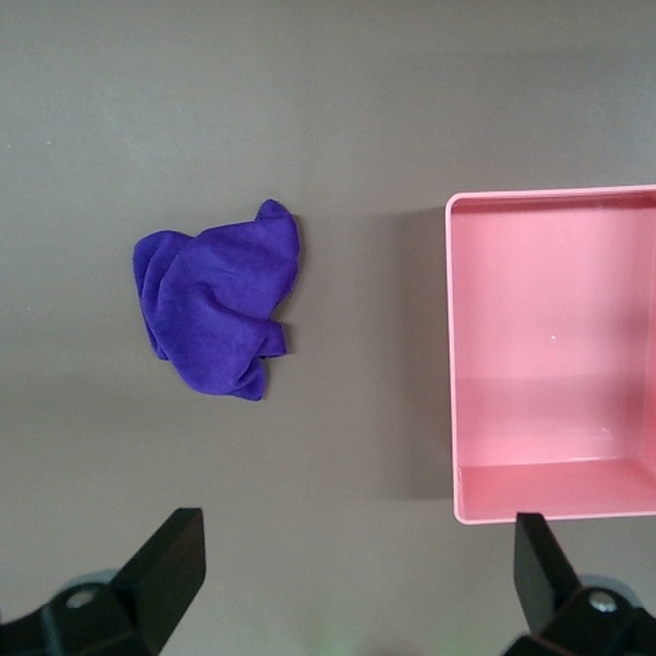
### Tell me the horizontal and vertical moves to align the end effector with the cloth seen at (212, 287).
(a) 18.0 centimeters to the right / 5.9 centimeters up
(b) 18.0 centimeters to the right / 5.9 centimeters down
(c) 18.0 centimeters to the left / 5.9 centimeters down
(d) 18.0 centimeters to the left / 5.9 centimeters up
(d)

### What's the forward offset of the cloth from the fingertips along the tool axis?
(a) 21.4 centimeters
(b) 39.6 centimeters
(b)

